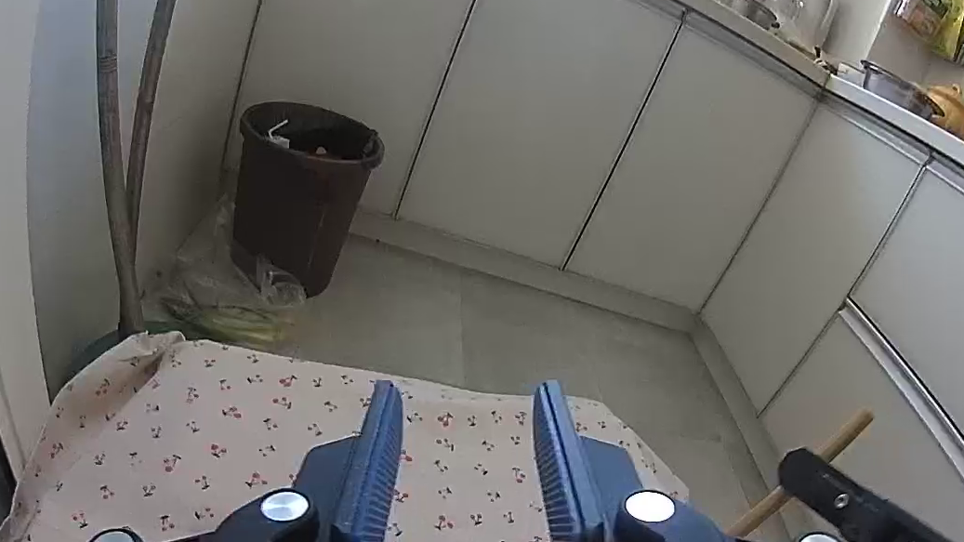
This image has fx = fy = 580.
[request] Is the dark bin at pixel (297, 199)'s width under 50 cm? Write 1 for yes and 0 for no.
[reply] 1
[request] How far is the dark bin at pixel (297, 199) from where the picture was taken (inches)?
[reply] About 35.1 in.
